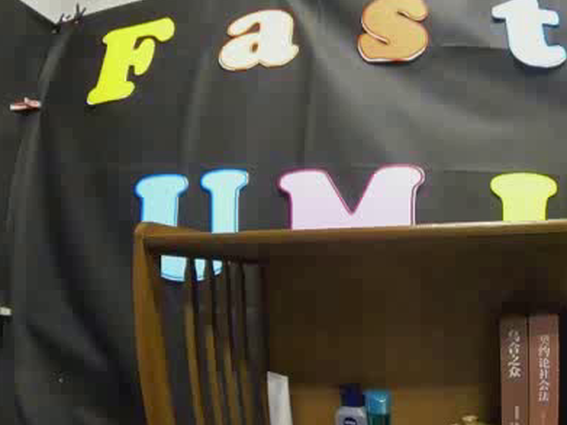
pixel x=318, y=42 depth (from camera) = 1.28 meters
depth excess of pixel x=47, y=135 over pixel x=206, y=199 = 0.21 meters
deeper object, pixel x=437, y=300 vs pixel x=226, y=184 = pixel x=226, y=184
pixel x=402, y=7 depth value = 1.28 meters
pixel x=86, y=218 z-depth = 1.29 meters
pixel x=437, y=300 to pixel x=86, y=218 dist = 1.02 meters
